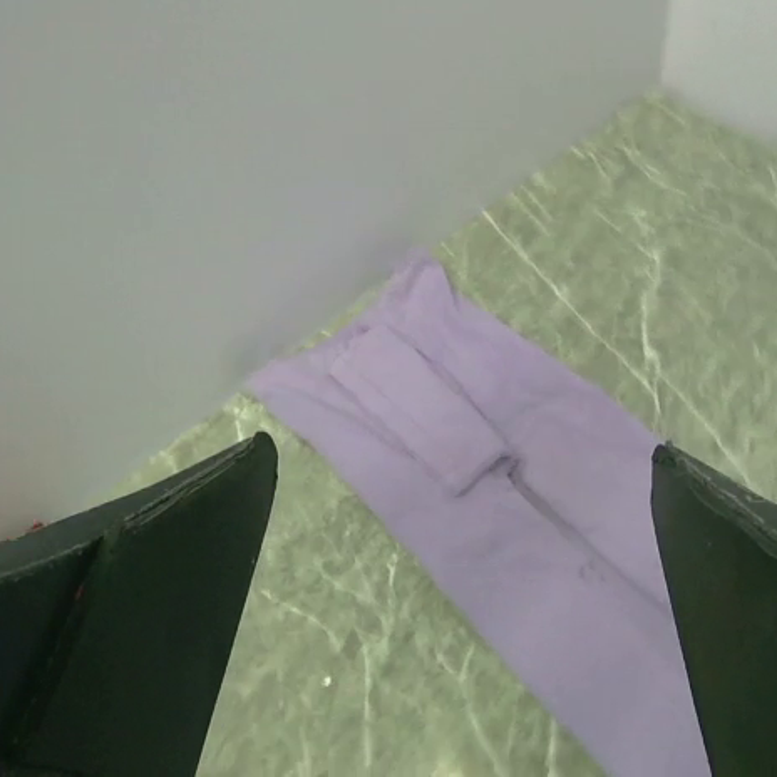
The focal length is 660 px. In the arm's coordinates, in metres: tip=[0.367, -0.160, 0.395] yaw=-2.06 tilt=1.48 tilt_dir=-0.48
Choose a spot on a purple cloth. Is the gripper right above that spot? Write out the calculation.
Purple cloth: at (494, 459)
Going straight down, the gripper lands at: (520, 710)
Gap right in the image ~ -0.019 m
Gap up in the image ~ 0.200 m
Image right, in the arm's axes = (cos(yaw), sin(yaw)) = (cos(-2.06), sin(-2.06)) = (-0.470, -0.883)
Image up, in the arm's axes = (-sin(yaw), cos(yaw)) = (0.883, -0.470)
Move = gap right * image right + gap up * image up = -0.019 * (-0.470, -0.883) + 0.200 * (0.883, -0.470) = (0.186, -0.077) m
New position = tip + move = (0.367, -0.160) + (0.186, -0.077) = (0.553, -0.237) m
Distance to move = sqrt(0.186**2 + (-0.077)**2) = 0.201 m
Lined up (within 0.02 m)? 0.201 >= 0.02, so no
